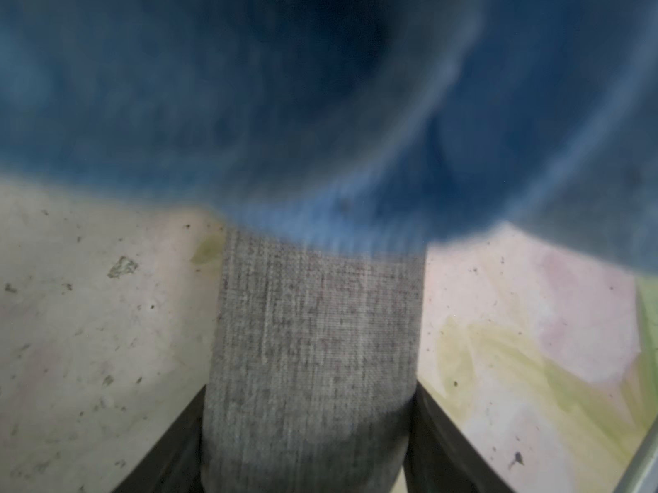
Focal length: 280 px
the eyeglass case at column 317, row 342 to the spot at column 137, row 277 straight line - 7.0cm
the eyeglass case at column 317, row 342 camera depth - 7.1cm
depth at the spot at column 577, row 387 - 13.5cm
